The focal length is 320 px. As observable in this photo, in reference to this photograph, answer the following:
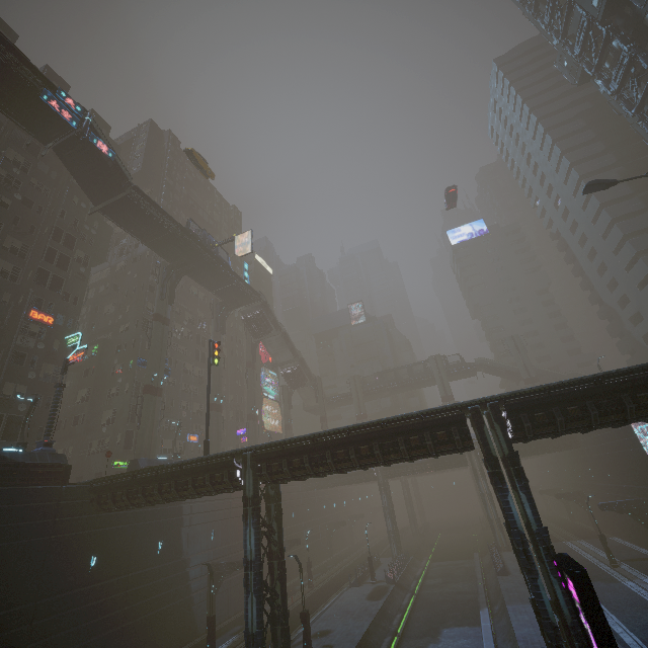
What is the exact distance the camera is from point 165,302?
41469 millimetres

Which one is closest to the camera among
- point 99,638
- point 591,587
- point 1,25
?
point 591,587

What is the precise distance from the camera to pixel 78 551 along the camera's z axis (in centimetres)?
2123

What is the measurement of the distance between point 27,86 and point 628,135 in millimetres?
74250

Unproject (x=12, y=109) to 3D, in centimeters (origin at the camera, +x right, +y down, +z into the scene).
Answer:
(-2640, -1816, 2747)

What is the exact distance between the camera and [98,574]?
72.0 feet

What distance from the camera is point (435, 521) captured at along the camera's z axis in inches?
3091

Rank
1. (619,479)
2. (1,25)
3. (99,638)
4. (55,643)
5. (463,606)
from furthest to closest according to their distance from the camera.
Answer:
(1,25) → (619,479) → (463,606) → (99,638) → (55,643)

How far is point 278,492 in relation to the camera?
68.7 feet

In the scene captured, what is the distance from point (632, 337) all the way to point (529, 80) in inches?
1945

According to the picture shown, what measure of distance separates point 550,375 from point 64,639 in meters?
66.9

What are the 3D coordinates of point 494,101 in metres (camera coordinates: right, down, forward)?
(37.52, -48.87, 71.25)

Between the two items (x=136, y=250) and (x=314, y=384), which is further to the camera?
(x=314, y=384)

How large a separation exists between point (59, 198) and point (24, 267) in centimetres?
1008

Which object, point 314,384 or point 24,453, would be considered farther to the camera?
point 314,384

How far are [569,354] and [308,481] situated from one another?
5926 cm

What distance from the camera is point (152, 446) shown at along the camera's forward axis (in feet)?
110

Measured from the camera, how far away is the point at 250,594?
16.7m

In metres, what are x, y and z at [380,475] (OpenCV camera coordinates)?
(8.46, 22.79, 48.78)

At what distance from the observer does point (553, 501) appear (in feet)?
215

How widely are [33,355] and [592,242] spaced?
2936 inches

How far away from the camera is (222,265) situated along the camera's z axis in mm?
44969

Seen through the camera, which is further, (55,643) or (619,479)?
(619,479)
